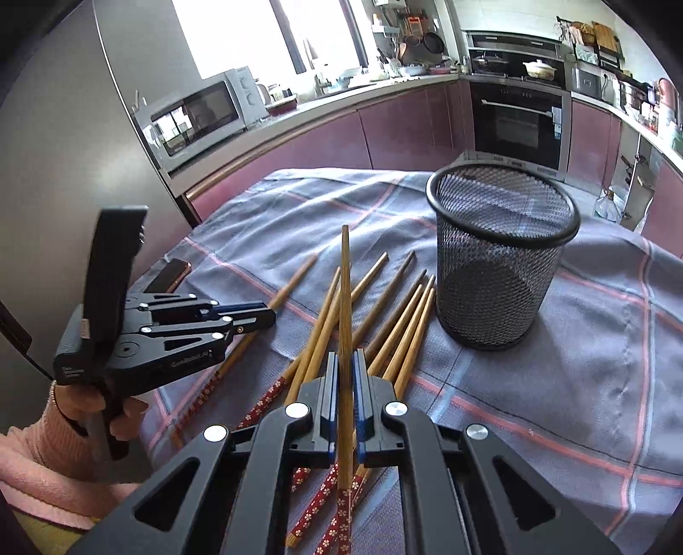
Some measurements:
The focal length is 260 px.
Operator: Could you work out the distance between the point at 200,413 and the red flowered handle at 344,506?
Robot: 5.5 inches.
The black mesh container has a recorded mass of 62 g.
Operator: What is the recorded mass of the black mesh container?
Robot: The recorded mass of the black mesh container is 62 g.
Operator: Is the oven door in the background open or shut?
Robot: The oven door is shut.
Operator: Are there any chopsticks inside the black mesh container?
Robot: No, there are no chopsticks inside the black mesh container.
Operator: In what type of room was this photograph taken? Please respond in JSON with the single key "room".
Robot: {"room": "kitchen"}
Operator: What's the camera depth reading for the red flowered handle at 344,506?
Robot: 4.2 inches.
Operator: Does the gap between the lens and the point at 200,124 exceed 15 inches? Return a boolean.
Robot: True
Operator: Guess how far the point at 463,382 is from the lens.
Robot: 5.8 inches.
